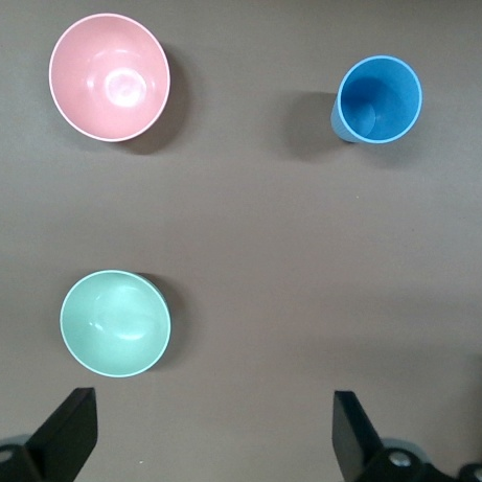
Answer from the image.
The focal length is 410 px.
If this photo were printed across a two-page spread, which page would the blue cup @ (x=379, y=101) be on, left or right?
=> right
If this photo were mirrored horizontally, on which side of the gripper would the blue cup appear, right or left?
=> left
